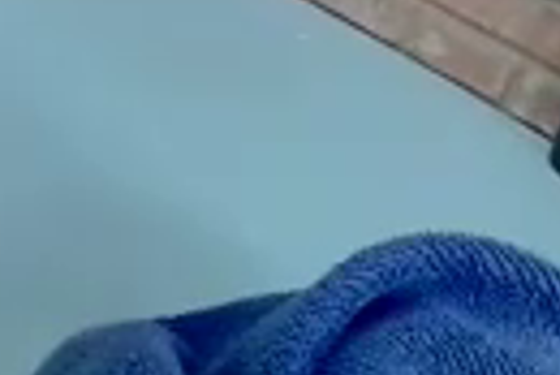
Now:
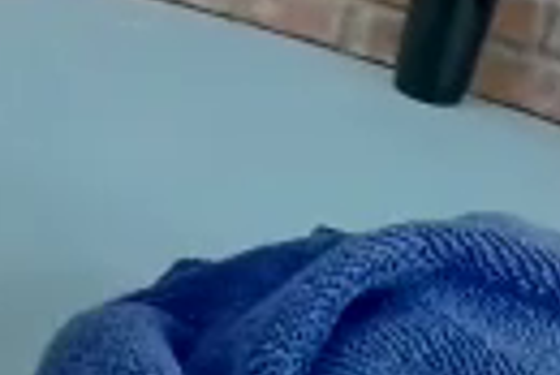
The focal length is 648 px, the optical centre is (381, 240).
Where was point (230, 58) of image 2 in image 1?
[387, 92]
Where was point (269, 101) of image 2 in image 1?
[418, 150]
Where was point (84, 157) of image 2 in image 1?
[220, 173]
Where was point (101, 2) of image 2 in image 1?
[269, 1]
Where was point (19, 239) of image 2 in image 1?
[135, 252]
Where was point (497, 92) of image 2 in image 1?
out of view
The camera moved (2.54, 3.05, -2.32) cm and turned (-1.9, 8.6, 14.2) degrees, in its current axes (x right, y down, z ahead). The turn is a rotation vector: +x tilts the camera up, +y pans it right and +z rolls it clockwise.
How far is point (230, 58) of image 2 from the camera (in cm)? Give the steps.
Match in image 1: (387, 92)
Lens distortion: too large to triangulate
Estimated depth ≈ 55.6 cm
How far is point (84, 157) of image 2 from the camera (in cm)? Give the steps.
Match in image 1: (220, 173)
Lens distortion: too large to triangulate
Estimated depth ≈ 37.1 cm
